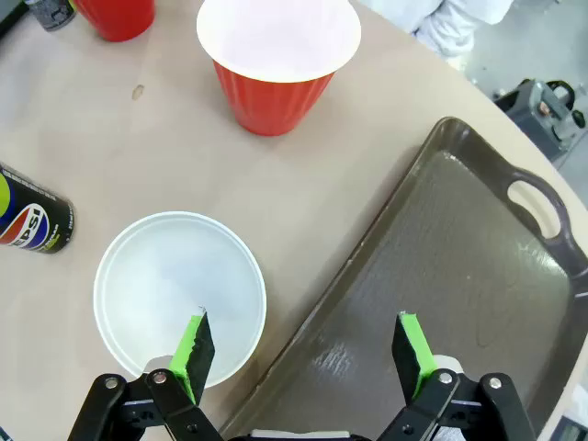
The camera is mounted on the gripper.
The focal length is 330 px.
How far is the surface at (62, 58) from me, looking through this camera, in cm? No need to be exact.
26

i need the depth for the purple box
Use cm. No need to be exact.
No purple box in view

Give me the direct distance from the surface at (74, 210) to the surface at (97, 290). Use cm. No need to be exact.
9

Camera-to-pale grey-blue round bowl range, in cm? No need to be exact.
24

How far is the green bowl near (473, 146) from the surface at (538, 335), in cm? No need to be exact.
Not in view

